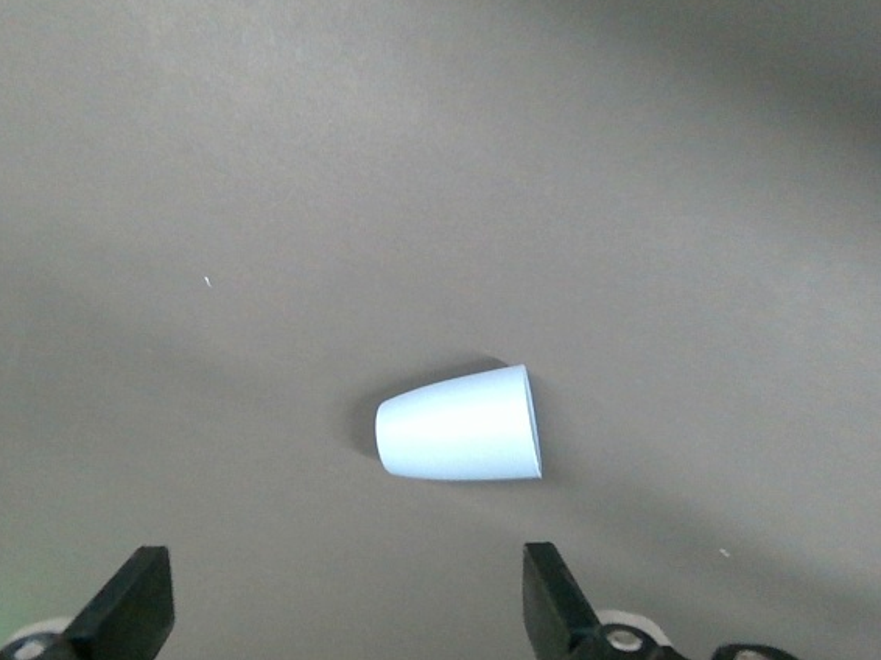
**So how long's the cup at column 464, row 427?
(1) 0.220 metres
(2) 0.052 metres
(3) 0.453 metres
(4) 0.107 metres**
(4) 0.107 metres

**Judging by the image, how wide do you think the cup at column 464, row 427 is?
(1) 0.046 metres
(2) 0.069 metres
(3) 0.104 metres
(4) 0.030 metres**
(2) 0.069 metres

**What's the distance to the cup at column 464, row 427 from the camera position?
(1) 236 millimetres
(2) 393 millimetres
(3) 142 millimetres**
(2) 393 millimetres

